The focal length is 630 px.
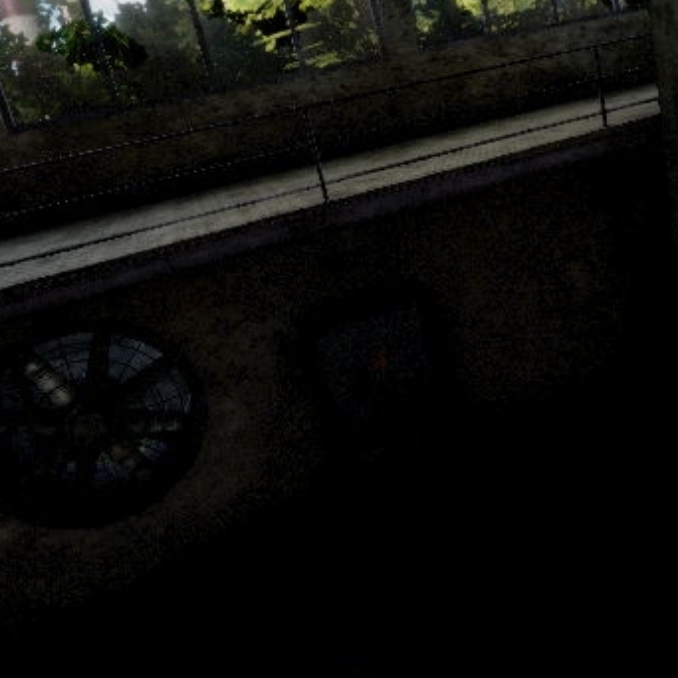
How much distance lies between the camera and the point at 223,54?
13.0 meters

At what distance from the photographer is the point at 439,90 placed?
6.76 meters

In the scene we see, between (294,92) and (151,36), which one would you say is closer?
(294,92)

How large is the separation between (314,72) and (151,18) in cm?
1552

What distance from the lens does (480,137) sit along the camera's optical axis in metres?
5.81

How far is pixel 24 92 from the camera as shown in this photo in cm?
1702

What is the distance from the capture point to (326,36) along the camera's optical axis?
1103 cm

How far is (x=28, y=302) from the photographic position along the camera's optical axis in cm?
428

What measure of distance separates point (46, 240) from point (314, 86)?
2.91 m

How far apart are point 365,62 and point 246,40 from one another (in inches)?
252

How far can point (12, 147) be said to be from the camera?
20.0 feet

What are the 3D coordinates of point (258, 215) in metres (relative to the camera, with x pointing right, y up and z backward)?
(-0.55, 0.88, -4.50)

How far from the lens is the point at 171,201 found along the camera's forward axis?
20.9 feet

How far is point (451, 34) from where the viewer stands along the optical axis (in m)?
11.4

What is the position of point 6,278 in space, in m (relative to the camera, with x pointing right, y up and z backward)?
(-2.08, 0.42, -4.37)

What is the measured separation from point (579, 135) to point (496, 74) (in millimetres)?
2640

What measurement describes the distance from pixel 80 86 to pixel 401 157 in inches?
583

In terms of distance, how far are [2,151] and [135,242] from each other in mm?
2490

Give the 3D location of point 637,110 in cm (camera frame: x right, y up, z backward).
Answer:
(273, 208, -526)
